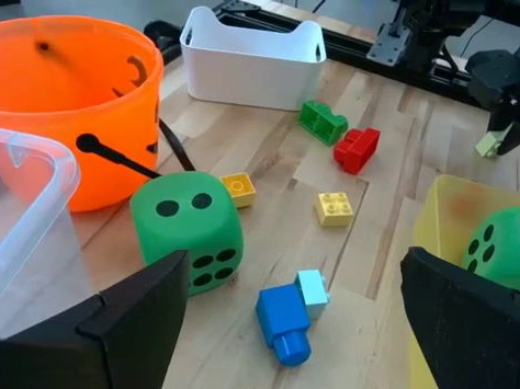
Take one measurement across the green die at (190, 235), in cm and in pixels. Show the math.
Real size ~ 10.5 cm
Opposite edges: (174, 173), (204, 290)
Size in pixels = sqrt((204 - 174)**2 + (290 - 173)**2) = 121 px
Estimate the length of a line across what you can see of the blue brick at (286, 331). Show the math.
Real size ~ 6.0 cm
Opposite edges: (274, 287), (296, 365)
Size in pixels = sqrt((296 - 274)**2 + (365 - 287)**2) = 81 px
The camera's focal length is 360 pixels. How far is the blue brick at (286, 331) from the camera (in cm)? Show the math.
Distance from the camera = focal length * real size / size in pixels = 360 * 6.0 / 81 = 26.7 cm
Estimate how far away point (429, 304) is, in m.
0.088
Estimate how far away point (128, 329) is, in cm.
6.9
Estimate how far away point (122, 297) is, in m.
0.073
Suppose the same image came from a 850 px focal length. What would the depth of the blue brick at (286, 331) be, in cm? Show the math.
Distance from the camera = focal length * real size / size in pixels = 850 * 6.0 / 81 = 63.0 cm
